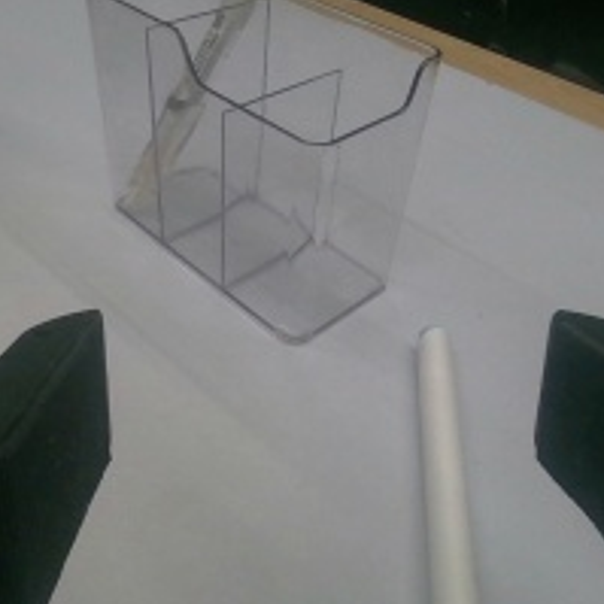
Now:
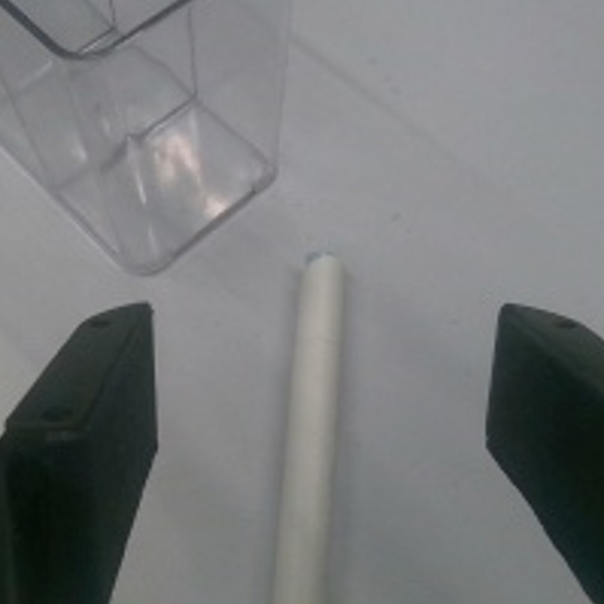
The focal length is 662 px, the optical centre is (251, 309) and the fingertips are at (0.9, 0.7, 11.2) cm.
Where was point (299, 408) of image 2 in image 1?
[432, 427]
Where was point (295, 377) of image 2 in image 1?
[425, 407]
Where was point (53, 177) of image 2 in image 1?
[224, 278]
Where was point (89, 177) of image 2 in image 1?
[252, 278]
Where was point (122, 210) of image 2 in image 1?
[278, 300]
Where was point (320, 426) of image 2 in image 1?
[451, 438]
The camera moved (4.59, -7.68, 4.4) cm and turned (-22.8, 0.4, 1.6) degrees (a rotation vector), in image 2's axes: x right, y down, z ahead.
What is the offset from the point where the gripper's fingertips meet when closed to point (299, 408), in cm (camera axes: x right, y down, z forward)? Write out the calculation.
In image 1: (432, 427)
Lens distortion: small
Corrected for the turn = (432, 427) rotated by (22.8, -0.4, -1.6) degrees = (428, 155)
Disparity in y = 155 - 408 = -253 px
Pixels from centre = 155 - 309 = -154 px
Depth = (focal length × move down - pixels from centre × move ahead) / disparity = (662 × (-7.68) - (-154) × 4.4) / (-253) = (-5084.16 - (-677.6)) / (-253) = -4406.56 / (-253) = 17.4 cm
Right of the camera = (x - centre x) × depth / focal length = (299 - 251) × 17.4 / 662 = 1.3 cm
Down from the camera = (y - centre y) × depth / focal length = (408 - 309) × 17.4 / 662 = 2.6 cm
Offset = (right, down, depth) - fingertips = (1.3, 2.6, 17.4) - (0.9, 0.7, 11.2) = (0.4, 1.9, 6.2) cm
Between the fingers? no
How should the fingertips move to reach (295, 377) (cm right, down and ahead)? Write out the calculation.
In image 1: (425, 407)
Lens distortion: small
Corrected for the turn = (425, 407) rotated by (22.8, -0.4, -1.6) degrees = (423, 134)
Disparity in y = 134 - 377 = -243 px
Pixels from centre = 134 - 309 = -175 px
Depth = (focal length × move down - pixels from centre × move ahead) / disparity = (662 × (-7.68) - (-175) × 4.4) / (-243) = (-5084.16 - (-770)) / (-243) = -4314.16 / (-243) = 17.8 cm
Right of the camera = (x - centre x) × depth / focal length = (295 - 251) × 17.8 / 662 = 1.2 cm
Down from the camera = (y - centre y) × depth / focal length = (377 - 309) × 17.8 / 662 = 1.8 cm
Offset = (right, down, depth) - fingertips = (1.2, 1.8, 17.8) - (0.9, 0.7, 11.2) = (0.3, 1.1, 6.6) cm
Between the fingers? no
